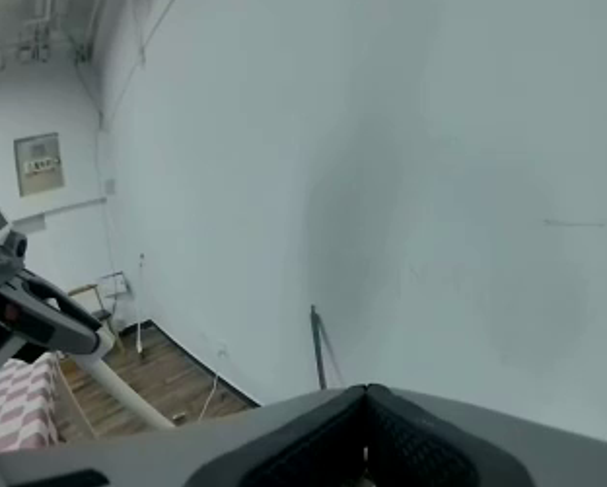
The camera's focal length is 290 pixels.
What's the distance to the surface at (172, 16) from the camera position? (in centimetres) 115.3cm
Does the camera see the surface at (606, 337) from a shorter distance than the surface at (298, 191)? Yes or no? yes
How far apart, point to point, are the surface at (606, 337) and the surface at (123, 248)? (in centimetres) 335.3cm
